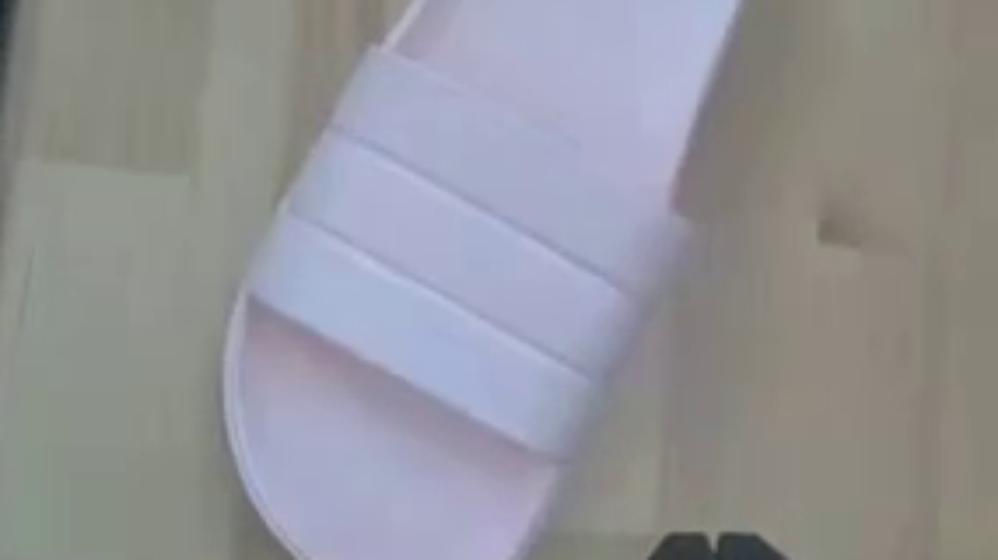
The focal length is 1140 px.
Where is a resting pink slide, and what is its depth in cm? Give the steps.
Pixel: (470, 246)
Opposite edges: (342, 99), (671, 263)
Size in the image = √((671 − 342)² + (263 − 99)²) = 368 px
Physical size ≈ 9.3 cm
Depth = focal length × physical size ÷ size in the image = 1140 × 9.3 ÷ 368 = 28.8 cm
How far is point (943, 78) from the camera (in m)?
0.384
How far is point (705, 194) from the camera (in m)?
0.359
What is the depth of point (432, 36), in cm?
31.2
